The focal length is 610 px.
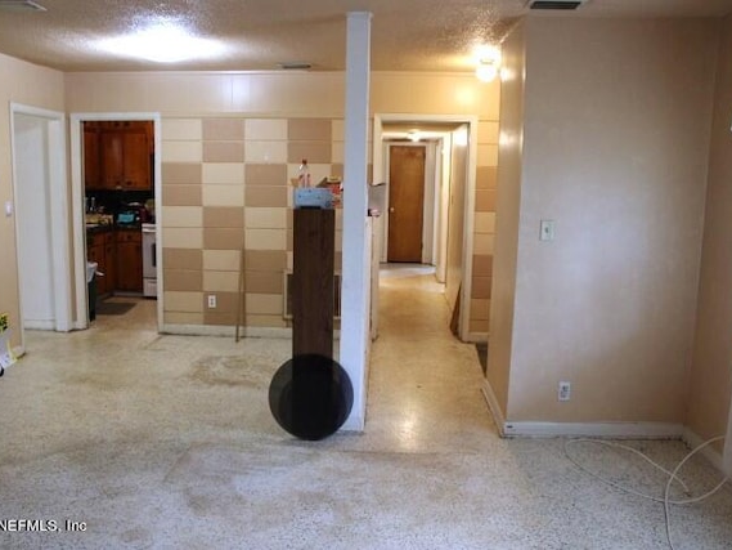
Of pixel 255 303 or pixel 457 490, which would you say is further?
pixel 255 303

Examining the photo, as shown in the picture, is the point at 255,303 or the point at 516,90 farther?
the point at 255,303

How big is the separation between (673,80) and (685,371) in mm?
1618

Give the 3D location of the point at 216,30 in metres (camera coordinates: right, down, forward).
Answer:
(-0.93, -1.52, 3.79)

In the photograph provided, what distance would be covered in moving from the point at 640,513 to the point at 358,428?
151cm

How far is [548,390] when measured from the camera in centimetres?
356

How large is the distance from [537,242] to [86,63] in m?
3.93

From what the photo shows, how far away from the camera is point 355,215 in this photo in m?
3.35

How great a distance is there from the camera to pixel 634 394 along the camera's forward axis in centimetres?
356

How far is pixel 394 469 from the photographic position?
123 inches

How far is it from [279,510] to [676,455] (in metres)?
2.17

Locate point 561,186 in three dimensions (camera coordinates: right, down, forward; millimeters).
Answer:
(1075, -488, 3395)

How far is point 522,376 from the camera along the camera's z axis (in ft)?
11.6

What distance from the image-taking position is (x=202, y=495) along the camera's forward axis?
2.81 m

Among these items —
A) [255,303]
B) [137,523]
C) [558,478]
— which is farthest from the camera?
[255,303]

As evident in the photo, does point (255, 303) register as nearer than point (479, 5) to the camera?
No

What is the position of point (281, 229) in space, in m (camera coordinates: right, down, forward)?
(-0.77, -0.41, 5.52)

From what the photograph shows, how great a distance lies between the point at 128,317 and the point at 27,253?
3.75 feet

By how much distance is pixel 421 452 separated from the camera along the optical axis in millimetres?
3337

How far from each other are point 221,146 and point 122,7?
2.19m

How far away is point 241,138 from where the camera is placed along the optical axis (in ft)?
17.9

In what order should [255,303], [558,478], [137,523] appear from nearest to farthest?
[137,523] → [558,478] → [255,303]

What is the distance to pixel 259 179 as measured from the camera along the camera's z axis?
5474 mm
